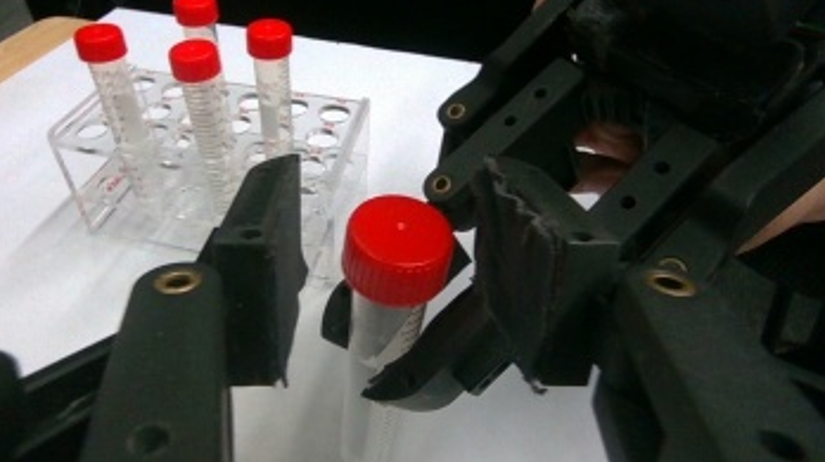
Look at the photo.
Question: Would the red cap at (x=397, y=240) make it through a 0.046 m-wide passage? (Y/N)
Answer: Y.

